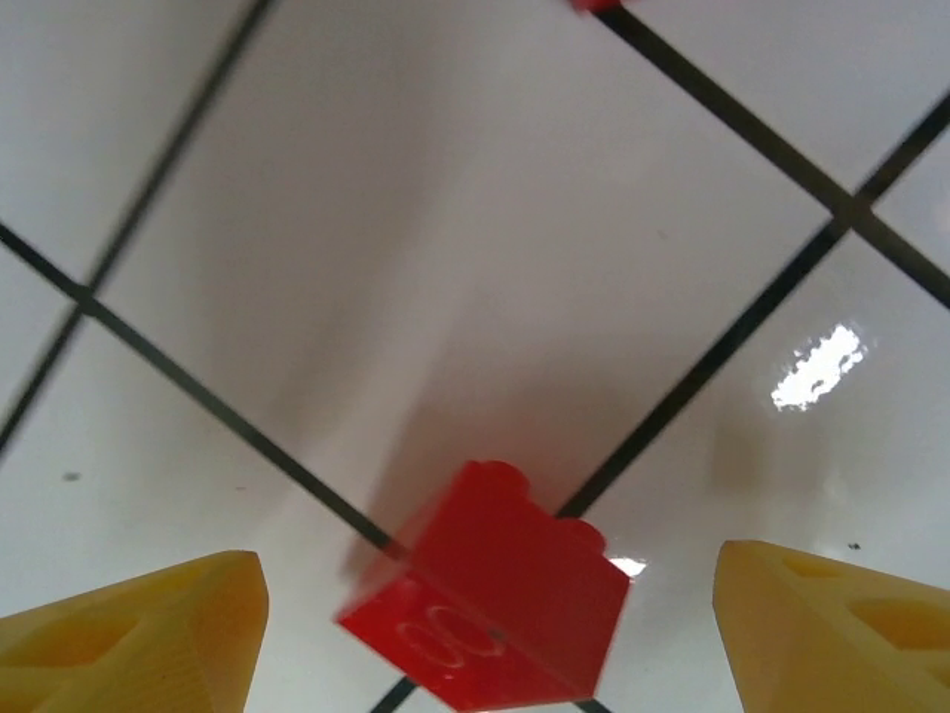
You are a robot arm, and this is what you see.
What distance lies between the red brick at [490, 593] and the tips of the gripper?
9 mm
